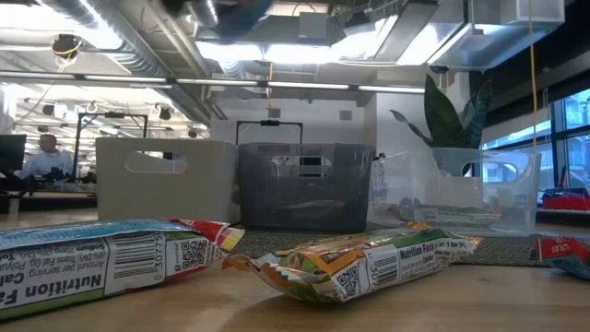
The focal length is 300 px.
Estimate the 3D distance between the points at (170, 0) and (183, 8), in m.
0.020
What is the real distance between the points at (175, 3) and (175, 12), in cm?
1.6
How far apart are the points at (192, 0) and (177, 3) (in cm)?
3.2
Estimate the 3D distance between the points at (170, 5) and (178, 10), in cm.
0.7
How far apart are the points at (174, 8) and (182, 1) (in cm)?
2.6
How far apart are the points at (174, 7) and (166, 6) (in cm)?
1.3
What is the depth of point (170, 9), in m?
0.263
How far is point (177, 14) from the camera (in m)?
0.266
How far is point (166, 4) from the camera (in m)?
0.254
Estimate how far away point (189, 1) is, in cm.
27.6
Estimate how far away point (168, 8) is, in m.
0.263
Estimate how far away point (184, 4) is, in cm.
27.5
